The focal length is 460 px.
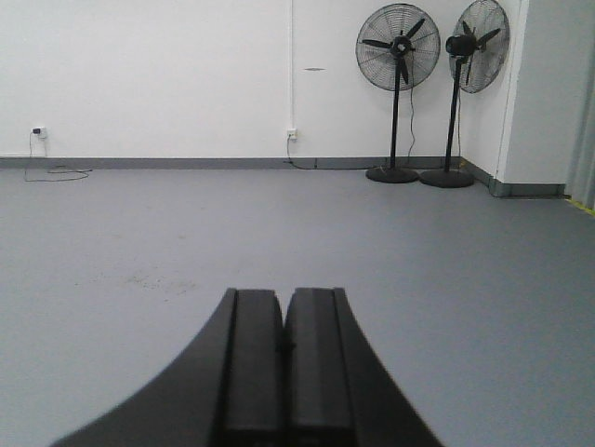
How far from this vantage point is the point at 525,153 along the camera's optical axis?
302.2 cm

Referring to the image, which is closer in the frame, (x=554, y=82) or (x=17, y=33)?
(x=554, y=82)

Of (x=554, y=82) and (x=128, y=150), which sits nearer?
(x=554, y=82)

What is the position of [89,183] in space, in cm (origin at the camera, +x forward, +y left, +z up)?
(354.6, 152.1, 16.0)

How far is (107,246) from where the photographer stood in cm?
242.2

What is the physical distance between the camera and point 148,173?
3.794m

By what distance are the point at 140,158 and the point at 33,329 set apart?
2.386 metres

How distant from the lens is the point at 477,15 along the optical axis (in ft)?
10.800

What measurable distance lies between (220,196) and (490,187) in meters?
1.884

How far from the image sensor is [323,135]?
380.3cm

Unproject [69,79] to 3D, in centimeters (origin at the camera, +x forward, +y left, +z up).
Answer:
(373.6, 176.5, 100.9)

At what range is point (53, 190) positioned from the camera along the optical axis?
3396 millimetres

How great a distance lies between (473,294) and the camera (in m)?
1.926

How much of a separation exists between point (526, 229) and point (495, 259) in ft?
1.600

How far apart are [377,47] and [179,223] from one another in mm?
2005

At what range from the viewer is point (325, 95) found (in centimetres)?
369.8

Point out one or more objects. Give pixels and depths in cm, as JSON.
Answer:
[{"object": "white wall", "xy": [150, 75], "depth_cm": 370.1}, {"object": "grey floor", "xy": [140, 234], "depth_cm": 257.3}]

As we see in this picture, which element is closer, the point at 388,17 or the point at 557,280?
the point at 557,280
